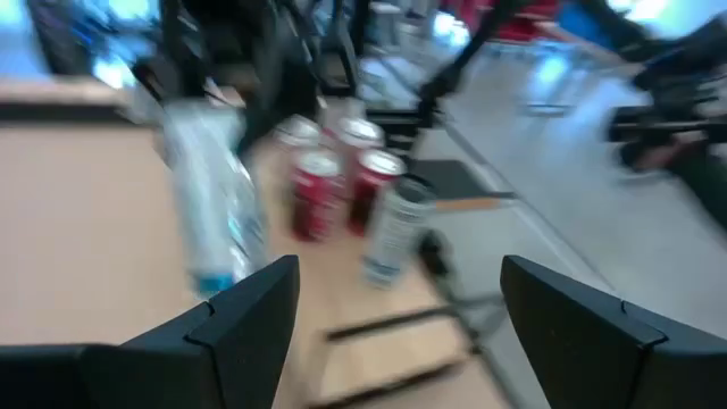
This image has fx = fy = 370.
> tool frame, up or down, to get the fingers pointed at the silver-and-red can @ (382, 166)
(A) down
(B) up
(A)
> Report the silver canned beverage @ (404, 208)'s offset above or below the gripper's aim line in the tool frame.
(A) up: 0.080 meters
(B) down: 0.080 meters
(B)
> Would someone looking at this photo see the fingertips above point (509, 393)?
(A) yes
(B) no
(A)
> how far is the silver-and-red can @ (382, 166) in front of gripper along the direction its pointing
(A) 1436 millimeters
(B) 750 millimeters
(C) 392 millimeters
(C)
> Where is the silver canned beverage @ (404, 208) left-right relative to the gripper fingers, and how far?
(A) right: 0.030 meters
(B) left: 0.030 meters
(A)
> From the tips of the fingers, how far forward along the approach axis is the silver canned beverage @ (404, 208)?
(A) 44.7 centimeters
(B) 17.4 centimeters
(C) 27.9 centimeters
(C)
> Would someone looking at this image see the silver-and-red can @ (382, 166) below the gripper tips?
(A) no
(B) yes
(A)
